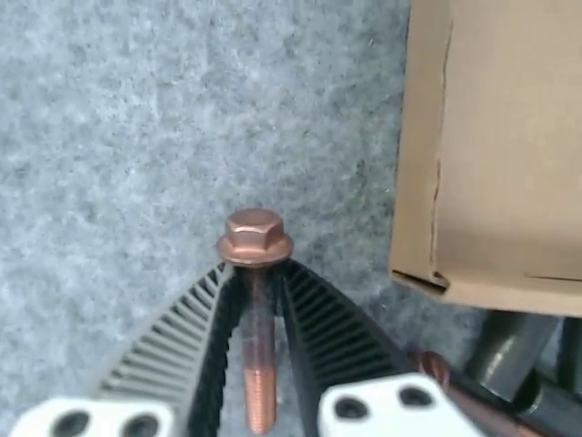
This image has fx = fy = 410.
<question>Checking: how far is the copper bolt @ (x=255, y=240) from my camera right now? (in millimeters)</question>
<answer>That's 114 mm.</answer>
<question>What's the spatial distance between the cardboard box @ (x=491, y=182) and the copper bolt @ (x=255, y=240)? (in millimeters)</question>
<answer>Approximately 105 mm.</answer>
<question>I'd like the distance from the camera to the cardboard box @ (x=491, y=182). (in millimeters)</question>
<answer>Its depth is about 165 mm.</answer>
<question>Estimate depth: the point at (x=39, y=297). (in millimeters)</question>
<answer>That's 149 mm.</answer>
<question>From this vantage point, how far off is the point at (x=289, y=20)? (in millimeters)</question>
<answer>About 155 mm from the camera.</answer>
